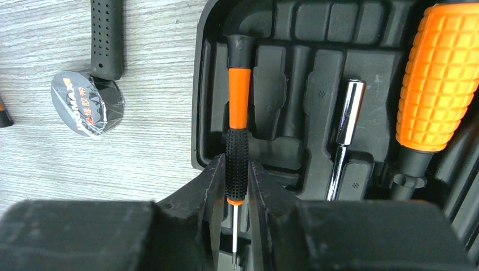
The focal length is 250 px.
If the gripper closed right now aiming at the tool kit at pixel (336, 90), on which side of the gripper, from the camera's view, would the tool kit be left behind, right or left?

right

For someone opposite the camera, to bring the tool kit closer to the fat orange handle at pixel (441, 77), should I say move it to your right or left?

left

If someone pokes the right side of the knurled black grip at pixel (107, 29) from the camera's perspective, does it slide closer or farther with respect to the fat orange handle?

farther

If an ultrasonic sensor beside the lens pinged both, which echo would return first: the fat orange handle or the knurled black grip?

the fat orange handle

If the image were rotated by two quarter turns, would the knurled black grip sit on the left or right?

right

